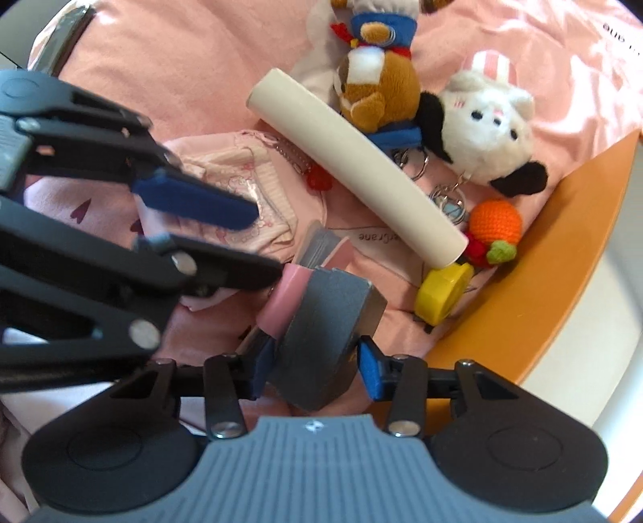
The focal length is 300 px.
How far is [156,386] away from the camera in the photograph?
0.07 meters

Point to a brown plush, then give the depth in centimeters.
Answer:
(378, 93), 15.3 centimeters

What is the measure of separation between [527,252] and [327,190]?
0.484 ft

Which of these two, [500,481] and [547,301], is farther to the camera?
[547,301]

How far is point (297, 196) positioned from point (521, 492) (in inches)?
7.34

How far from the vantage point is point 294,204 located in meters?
0.19

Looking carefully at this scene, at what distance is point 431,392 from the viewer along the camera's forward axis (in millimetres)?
86

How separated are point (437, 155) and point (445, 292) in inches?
3.66

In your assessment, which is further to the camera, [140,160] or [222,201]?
[222,201]

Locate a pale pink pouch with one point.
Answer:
[238, 189]

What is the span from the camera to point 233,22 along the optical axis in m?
0.14

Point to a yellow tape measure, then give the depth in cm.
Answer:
[442,296], 18.2 cm

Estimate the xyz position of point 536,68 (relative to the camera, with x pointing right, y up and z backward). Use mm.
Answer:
(199, 187, -169)

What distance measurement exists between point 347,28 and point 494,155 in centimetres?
13.0

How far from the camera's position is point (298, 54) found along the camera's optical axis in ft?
0.55

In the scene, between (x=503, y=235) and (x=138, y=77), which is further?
(x=503, y=235)

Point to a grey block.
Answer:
(322, 330)

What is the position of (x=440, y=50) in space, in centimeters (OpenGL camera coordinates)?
(10.1, 18.2, -18.2)

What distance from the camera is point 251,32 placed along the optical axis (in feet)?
0.48

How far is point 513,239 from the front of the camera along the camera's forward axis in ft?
0.58

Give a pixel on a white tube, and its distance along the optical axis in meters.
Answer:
(354,165), 0.157 meters

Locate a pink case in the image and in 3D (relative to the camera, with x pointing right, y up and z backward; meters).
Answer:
(287, 300), at (-0.014, -0.013, -0.146)

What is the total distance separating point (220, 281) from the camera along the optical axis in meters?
0.10
